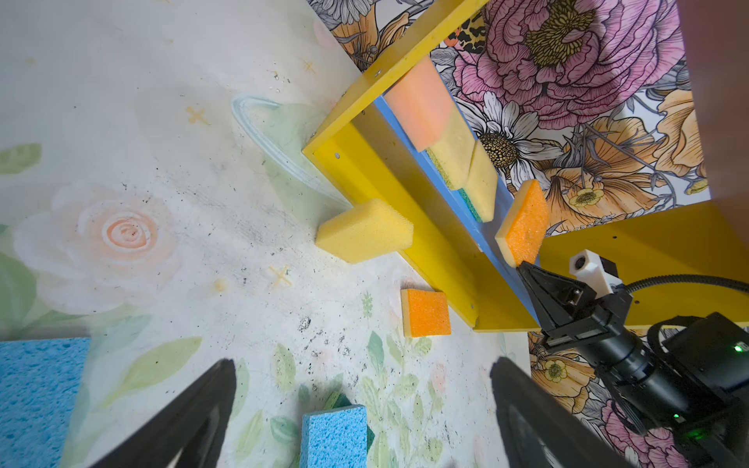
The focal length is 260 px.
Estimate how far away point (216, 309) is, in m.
0.25
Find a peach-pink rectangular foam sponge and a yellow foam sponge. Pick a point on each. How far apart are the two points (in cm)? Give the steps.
Peach-pink rectangular foam sponge: at (419, 100), depth ≈ 27.5 cm
Yellow foam sponge: at (370, 231), depth ≈ 29.2 cm
Offset in the image plane ≈ 13.9 cm
Depth offset = 29.2 − 27.5 = 1.7 cm
Distance = √(offset in the image plane² + depth offset²) = √(13.9² + 1.7²) = 14.0 cm
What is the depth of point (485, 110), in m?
0.56
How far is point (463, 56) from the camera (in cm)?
50.0
